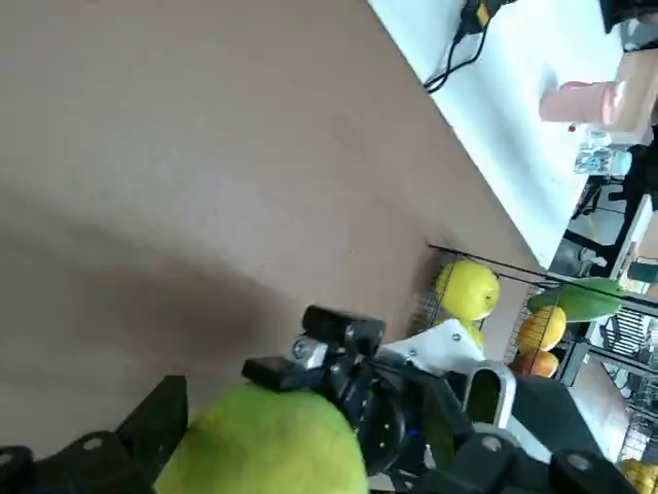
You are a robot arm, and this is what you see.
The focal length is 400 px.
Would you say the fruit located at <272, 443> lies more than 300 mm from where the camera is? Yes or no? no
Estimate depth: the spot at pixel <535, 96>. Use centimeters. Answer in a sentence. Seen from the camera, the spot at pixel <535, 96> lies at a depth of 93 cm.
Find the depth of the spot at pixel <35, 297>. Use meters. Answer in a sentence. The spot at pixel <35, 297> appears at a camera distance of 0.38 m.
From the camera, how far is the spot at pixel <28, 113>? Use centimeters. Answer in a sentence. In this image, the depth of the spot at pixel <28, 113> is roughly 35 cm.
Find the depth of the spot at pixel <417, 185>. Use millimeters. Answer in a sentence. Measured from the camera, the spot at pixel <417, 185> is 717 mm away.
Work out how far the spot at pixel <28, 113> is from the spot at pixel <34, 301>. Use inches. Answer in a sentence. distance from the spot at pixel <28, 113> to the spot at pixel <34, 301> is roughly 7 in
